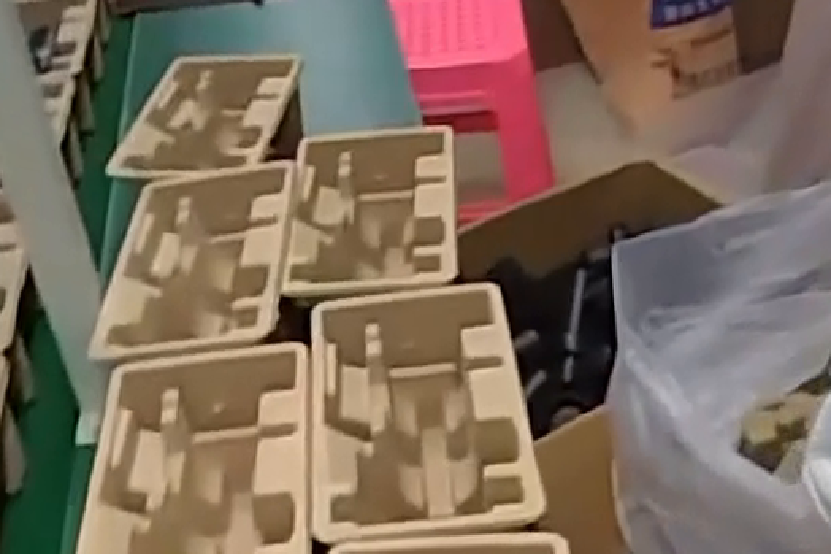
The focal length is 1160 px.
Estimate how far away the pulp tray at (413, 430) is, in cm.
83.5
